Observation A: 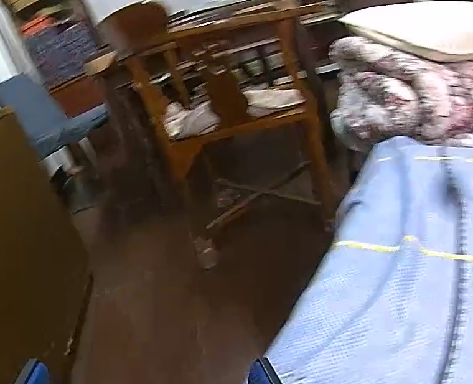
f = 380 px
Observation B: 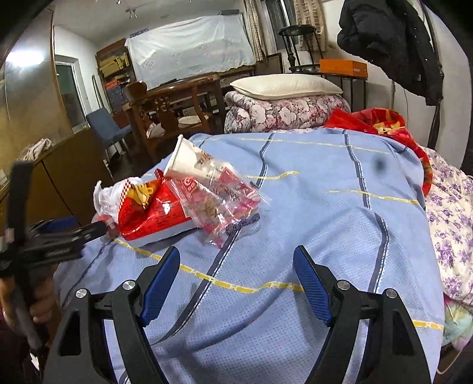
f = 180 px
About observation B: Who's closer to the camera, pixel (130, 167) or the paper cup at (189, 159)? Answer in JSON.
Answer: {"value": "paper cup at (189, 159)"}
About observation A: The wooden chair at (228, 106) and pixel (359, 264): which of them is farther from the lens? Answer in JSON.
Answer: {"value": "wooden chair at (228, 106)"}
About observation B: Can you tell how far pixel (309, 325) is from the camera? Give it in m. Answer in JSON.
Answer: {"value_m": 0.10}
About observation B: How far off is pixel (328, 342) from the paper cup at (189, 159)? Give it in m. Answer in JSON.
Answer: {"value_m": 0.19}
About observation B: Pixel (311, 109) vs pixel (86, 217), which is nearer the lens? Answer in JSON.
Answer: {"value": "pixel (86, 217)"}
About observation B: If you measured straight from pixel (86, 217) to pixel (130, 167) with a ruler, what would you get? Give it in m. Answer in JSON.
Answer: {"value_m": 1.36}
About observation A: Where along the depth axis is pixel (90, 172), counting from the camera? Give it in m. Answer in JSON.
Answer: {"value_m": 2.61}
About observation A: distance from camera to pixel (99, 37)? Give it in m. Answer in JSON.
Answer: {"value_m": 2.81}
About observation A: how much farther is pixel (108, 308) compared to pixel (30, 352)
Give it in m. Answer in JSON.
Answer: {"value_m": 0.45}
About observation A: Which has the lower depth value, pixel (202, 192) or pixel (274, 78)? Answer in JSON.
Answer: {"value": "pixel (202, 192)"}
